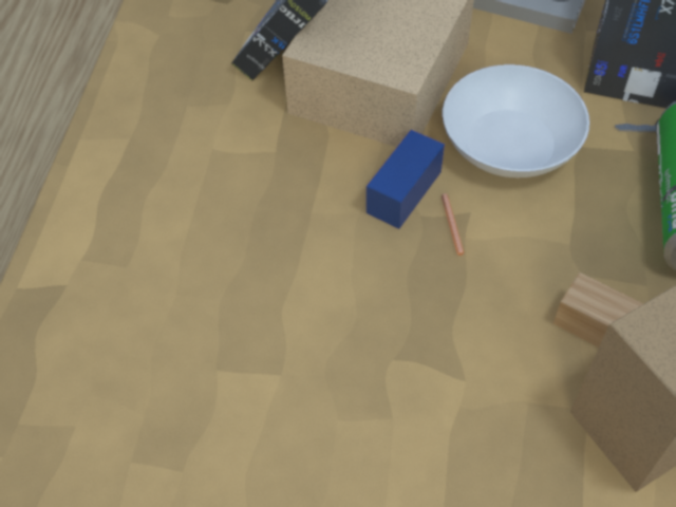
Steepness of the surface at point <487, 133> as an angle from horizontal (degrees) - 0°
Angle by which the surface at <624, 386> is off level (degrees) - 90°
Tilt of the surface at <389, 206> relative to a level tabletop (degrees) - 90°
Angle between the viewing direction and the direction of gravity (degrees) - 35°
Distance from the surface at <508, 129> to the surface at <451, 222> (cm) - 10 centimeters
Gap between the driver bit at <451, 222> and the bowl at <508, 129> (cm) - 3 centimeters
